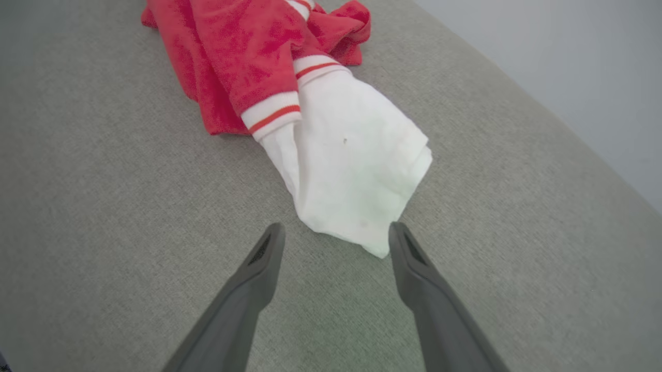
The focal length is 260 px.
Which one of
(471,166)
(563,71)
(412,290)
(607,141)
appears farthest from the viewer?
(563,71)

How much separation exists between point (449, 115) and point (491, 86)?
0.247 feet

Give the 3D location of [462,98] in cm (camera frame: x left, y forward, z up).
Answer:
(-12.6, 23.9, 8.2)

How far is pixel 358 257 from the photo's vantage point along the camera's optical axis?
0.172 m

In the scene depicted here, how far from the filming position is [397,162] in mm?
152

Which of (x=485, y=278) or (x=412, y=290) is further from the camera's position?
(x=485, y=278)

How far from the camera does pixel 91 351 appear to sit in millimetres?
149

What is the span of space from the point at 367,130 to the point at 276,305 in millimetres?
122

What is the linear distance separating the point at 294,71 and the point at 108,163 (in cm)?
14.8

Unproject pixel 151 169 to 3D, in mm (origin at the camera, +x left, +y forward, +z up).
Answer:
(125, 177, 11)

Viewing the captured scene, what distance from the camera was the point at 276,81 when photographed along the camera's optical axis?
0.477 feet

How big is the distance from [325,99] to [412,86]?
0.116 m

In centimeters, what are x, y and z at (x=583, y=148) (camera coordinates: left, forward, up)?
(-25.5, 24.6, 3.7)

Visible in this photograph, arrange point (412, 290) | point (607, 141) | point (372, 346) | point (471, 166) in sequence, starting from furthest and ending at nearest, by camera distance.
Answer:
1. point (607, 141)
2. point (471, 166)
3. point (372, 346)
4. point (412, 290)

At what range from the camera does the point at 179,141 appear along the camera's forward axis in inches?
7.24

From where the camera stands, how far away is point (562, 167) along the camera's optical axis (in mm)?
228

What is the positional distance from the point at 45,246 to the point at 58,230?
1.4cm

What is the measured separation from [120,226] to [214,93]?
0.108m

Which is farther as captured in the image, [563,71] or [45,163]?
[563,71]

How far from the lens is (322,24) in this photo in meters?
0.195

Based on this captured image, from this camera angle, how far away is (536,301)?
0.584 feet

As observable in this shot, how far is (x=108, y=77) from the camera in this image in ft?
0.639

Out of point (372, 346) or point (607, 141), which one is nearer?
point (372, 346)
